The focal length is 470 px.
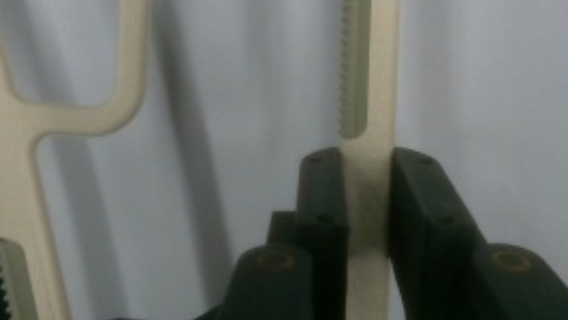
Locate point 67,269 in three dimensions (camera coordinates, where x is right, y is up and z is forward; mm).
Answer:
(-69, -35, 154)

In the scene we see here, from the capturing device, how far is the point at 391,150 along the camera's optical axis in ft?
0.288

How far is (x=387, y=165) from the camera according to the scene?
0.285ft

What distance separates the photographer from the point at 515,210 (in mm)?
128

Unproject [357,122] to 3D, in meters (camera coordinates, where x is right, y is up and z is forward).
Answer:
(0.014, 0.007, 0.087)

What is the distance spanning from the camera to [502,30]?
122 millimetres

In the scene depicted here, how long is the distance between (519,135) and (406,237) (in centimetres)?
7.1

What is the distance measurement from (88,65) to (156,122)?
2.7 centimetres

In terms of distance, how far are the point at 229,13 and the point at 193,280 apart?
0.268 feet

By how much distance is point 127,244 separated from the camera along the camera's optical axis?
0.150 metres

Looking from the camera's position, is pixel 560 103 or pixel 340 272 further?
pixel 560 103

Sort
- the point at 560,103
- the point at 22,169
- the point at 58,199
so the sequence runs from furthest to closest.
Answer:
the point at 58,199 > the point at 560,103 > the point at 22,169

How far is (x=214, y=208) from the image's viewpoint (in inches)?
5.64

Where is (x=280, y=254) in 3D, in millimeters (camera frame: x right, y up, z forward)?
(0, -13, 66)

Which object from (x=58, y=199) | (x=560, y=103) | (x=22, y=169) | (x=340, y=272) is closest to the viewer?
(x=340, y=272)

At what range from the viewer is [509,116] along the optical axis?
12.5 cm

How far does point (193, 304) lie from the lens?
0.149 m

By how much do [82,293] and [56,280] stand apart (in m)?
0.065

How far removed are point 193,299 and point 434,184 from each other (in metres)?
0.098

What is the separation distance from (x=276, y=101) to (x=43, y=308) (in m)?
0.076

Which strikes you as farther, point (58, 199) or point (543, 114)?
point (58, 199)

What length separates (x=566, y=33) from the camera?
120 mm
